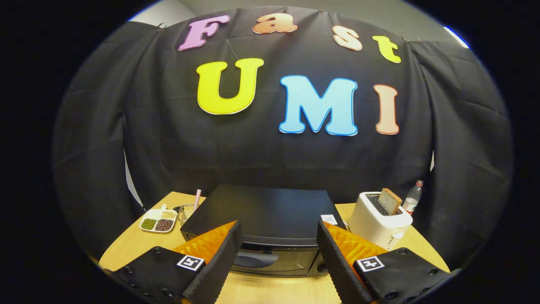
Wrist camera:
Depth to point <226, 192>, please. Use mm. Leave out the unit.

403

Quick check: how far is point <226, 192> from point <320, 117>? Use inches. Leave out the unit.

18.6

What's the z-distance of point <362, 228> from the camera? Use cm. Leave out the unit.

35.6

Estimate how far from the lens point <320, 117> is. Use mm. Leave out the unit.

596

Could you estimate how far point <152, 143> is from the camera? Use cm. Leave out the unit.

62.9

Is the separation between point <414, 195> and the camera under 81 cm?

Yes

